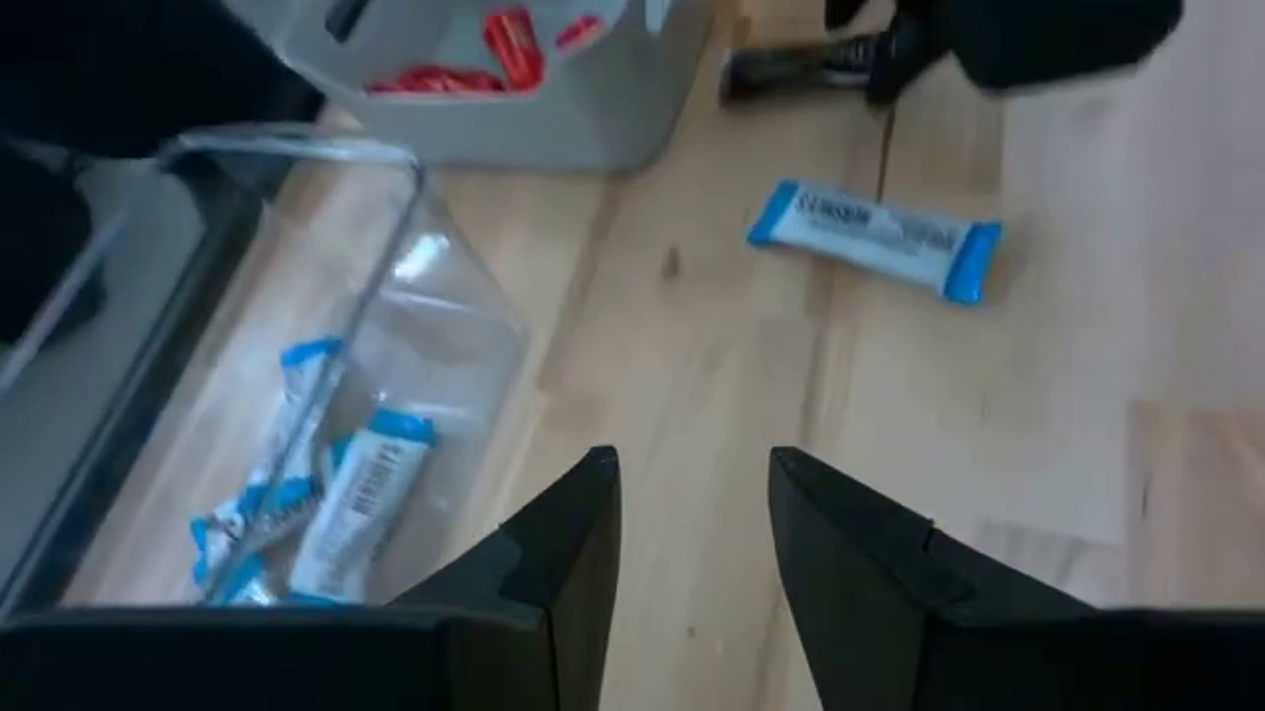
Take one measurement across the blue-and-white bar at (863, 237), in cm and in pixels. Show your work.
True size ≈ 9.2 cm
Edge pixels: (759, 215), (991, 265)
Size in the image = sqrt((991 - 759)^2 + (265 - 215)^2) = 237 px
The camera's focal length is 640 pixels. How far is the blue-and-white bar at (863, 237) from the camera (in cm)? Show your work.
Distance = focal length * true size / size in the image = 640 * 9.2 / 237 = 24.8 cm
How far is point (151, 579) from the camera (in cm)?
31.1
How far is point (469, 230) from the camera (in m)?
0.338
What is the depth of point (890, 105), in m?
0.285
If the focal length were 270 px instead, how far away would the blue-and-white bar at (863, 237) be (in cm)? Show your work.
Distance = focal length * true size / size in the image = 270 * 9.2 / 237 = 10.5 cm
